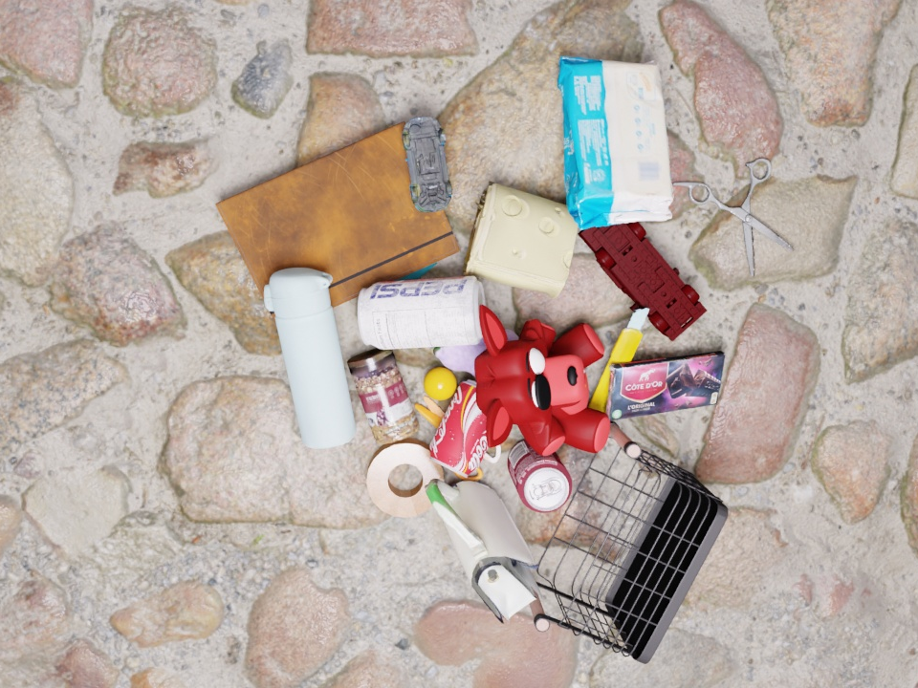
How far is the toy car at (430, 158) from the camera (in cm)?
98.6
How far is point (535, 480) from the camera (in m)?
1.01
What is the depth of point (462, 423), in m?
1.01
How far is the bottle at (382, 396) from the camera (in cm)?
104.1
